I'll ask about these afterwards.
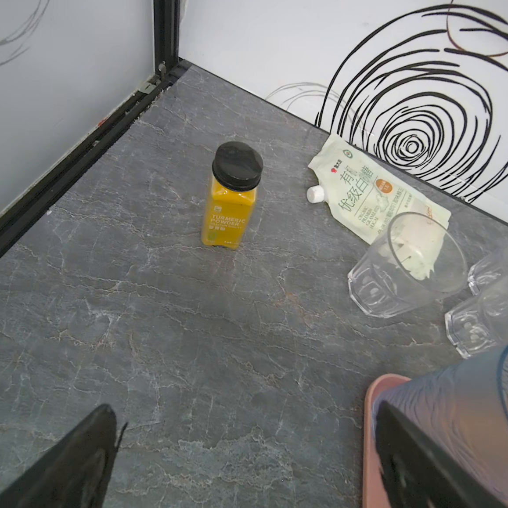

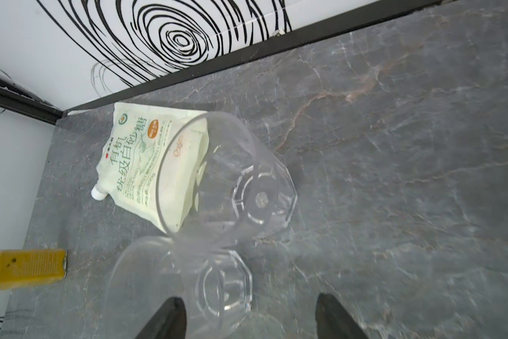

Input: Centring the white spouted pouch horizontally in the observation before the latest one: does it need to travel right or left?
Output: left
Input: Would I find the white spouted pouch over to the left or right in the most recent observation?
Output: left
